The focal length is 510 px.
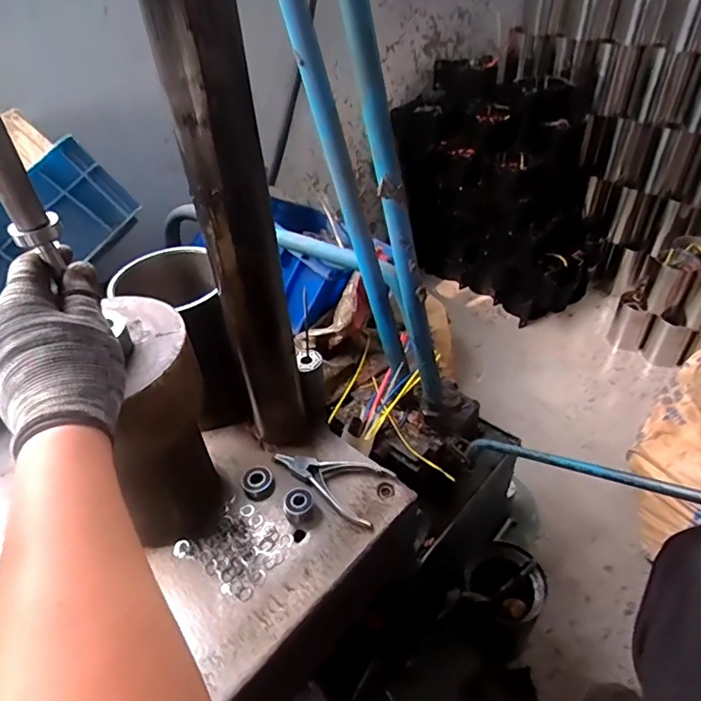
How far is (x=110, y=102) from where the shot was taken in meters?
0.833

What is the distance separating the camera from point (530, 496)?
1.020m

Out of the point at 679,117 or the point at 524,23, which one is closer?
the point at 679,117

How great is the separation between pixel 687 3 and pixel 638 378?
0.881 m

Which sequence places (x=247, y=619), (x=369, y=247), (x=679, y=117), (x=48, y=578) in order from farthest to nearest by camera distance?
(x=679, y=117) → (x=369, y=247) → (x=247, y=619) → (x=48, y=578)

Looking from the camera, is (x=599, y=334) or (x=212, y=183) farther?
(x=599, y=334)

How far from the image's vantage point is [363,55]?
0.461m

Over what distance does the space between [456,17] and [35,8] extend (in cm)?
127.2

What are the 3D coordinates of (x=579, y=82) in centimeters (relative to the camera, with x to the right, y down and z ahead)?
(59.9, -70.1, 133.9)

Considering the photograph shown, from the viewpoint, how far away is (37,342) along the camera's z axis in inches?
12.71

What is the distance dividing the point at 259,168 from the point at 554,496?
87.2cm

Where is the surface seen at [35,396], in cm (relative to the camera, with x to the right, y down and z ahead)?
(-19.5, 2.9, 31.7)

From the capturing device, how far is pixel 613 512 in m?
0.958

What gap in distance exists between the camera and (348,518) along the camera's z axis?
0.534 m

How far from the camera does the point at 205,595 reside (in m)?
0.485

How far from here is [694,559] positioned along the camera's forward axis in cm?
43.6

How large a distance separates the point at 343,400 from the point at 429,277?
90.7 cm

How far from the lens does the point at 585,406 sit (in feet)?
3.914

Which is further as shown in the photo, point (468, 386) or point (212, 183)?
point (468, 386)

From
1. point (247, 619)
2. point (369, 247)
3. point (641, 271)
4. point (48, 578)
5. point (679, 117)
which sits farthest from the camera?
point (641, 271)

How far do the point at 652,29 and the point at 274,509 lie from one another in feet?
4.614

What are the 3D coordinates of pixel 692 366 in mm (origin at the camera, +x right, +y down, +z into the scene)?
(624, 29, 935)

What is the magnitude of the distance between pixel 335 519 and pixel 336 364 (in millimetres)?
322
